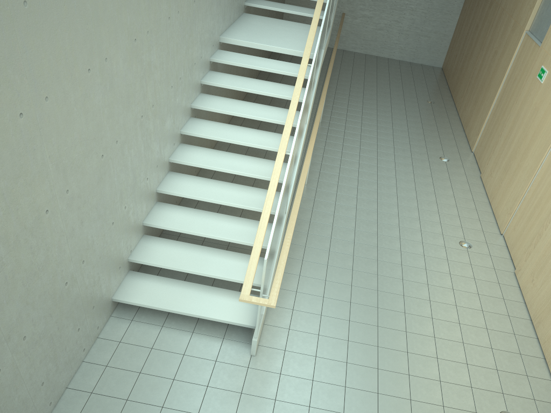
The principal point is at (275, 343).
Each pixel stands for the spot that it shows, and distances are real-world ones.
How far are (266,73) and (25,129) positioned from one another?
953 cm

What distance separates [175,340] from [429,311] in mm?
2965

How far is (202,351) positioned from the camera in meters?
4.56

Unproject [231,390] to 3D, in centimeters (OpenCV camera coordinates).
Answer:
(-41, 44, 427)

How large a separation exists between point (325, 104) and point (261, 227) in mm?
7024

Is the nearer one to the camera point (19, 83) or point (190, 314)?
point (19, 83)

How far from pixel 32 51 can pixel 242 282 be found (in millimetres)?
2648

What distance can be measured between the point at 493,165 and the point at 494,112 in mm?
1314

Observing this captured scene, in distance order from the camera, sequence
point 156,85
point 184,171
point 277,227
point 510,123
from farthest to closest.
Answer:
point 510,123 > point 184,171 > point 156,85 > point 277,227

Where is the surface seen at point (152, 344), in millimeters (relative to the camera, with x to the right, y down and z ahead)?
(-1220, 17, 4538)

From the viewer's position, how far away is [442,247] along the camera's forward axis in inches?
254

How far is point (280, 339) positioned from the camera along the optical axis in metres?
4.80

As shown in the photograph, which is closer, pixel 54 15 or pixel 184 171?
pixel 54 15

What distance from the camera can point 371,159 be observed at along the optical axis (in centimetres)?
819

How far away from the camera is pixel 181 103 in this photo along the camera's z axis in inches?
222

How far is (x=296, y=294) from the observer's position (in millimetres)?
5343

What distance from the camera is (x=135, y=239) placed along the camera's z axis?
5031 millimetres

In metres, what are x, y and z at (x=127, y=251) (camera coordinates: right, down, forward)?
(-1.57, -0.97, 4.87)

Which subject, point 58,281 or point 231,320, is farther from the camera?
point 231,320

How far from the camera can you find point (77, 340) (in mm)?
4096

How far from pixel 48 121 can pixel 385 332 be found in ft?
12.0

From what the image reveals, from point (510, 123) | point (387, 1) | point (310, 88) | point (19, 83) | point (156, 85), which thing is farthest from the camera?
point (387, 1)

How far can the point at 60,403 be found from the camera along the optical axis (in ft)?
13.0
